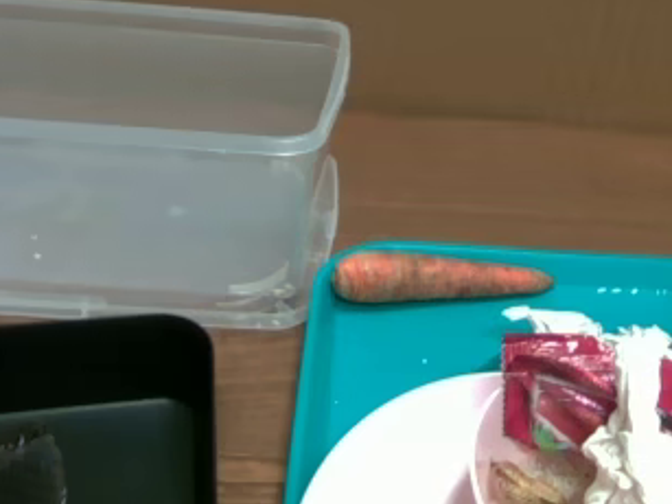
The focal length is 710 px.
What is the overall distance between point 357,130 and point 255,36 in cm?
14.3

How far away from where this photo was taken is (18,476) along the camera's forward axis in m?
0.09

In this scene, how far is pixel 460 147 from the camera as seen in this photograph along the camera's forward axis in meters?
0.55

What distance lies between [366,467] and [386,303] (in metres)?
0.12

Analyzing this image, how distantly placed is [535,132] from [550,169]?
0.07 metres

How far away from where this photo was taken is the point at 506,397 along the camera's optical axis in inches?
10.39

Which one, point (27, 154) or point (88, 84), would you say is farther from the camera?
point (88, 84)

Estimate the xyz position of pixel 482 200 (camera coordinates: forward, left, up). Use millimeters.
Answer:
(487, -103, 36)

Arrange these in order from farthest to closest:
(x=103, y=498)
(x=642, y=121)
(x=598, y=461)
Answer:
(x=642, y=121) > (x=103, y=498) > (x=598, y=461)

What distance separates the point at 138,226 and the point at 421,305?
5.92 inches

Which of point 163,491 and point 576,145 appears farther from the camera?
point 576,145

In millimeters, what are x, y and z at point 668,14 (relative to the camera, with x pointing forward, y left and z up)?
(546, -272, 194)

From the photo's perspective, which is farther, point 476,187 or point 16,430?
point 476,187

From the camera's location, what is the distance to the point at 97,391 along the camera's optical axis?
32.0cm

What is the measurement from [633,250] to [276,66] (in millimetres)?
259

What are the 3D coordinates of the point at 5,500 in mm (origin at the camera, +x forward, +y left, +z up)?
(88, 38, -29)

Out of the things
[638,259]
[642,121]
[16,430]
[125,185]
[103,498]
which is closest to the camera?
[103,498]

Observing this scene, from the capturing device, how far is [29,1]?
46.4 cm

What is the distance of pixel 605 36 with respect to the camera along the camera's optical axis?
0.56m

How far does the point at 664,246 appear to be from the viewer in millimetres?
447

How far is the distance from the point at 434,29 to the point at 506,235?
8.31 inches

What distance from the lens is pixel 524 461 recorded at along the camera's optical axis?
26.0cm

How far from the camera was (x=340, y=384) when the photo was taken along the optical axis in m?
0.34
